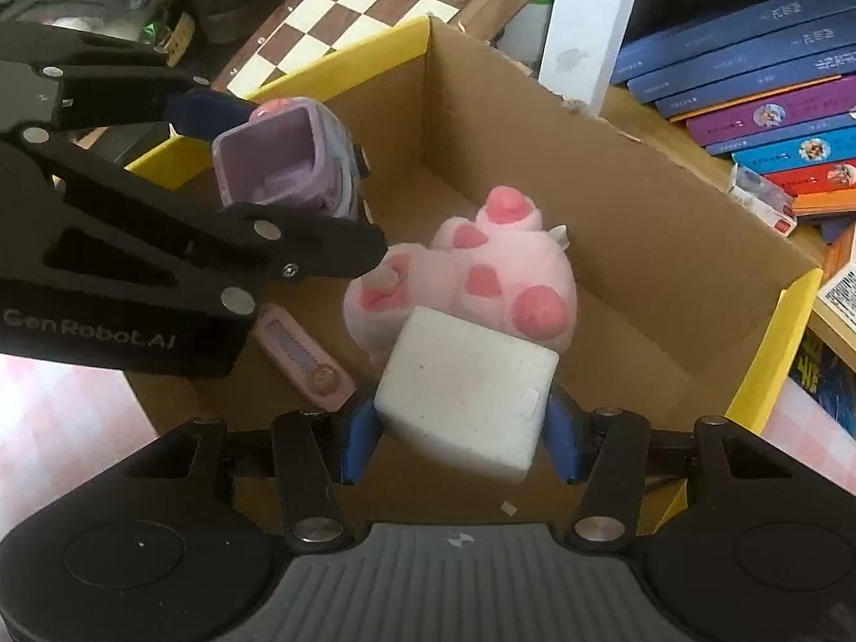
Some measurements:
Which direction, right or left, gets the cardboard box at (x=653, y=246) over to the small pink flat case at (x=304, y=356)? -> left
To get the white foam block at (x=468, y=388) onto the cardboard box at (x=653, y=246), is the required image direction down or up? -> up
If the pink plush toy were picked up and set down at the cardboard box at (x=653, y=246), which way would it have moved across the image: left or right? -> right
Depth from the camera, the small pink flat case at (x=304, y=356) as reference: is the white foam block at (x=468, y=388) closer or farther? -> closer
